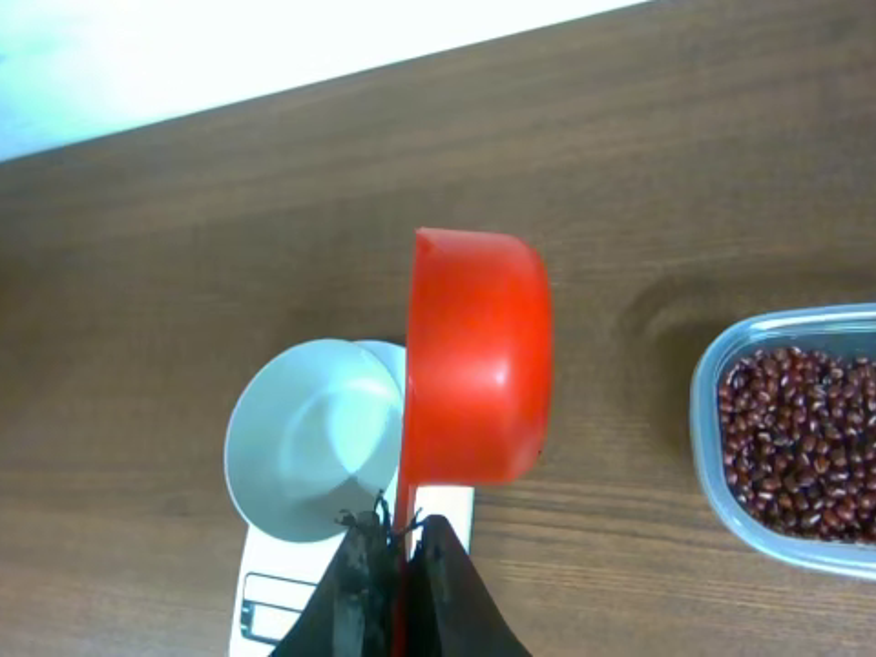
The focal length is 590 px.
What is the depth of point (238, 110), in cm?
62.6
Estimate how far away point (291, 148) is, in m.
0.573
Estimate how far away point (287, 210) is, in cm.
54.2
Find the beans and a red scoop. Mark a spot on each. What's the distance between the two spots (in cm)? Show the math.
Beans: pixel (864, 448), depth ~ 27.1 cm
Red scoop: pixel (475, 356), depth ~ 9.2 cm
Difference in the image plane ~ 20.6 cm
Depth difference = 27.1 - 9.2 = 17.9 cm
Total distance = sqrt(difference in the image plane**2 + depth difference**2) = sqrt(20.6**2 + 17.9**2) = 27.3 cm
